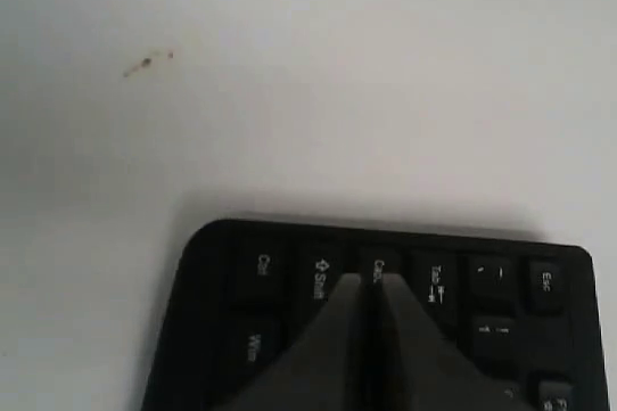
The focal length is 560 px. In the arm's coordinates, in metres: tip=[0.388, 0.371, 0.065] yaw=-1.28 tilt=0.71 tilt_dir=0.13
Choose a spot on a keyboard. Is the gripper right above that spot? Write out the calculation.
Keyboard: at (515, 302)
Going straight down, the gripper lands at: (332, 360)
Offset right in the image ≈ 0.058 m
Offset up in the image ≈ 0.018 m
Image right, in the arm's axes = (cos(yaw), sin(yaw)) = (cos(-1.28), sin(-1.28)) = (0.287, -0.958)
Image up, in the arm's axes = (-sin(yaw), cos(yaw)) = (0.958, 0.287)
Move = offset right · image right + offset up · image up = 0.058 · (0.287, -0.958) + 0.018 · (0.958, 0.287) = (0.034, -0.050) m
Goal = tip + move = (0.388, 0.371) + (0.034, -0.050) = (0.422, 0.321) m
Length of the move = √(0.034² + (-0.050)²) = 0.060 m
Lined up (within 0.02 m)? 0.060 ≥ 0.02, so no
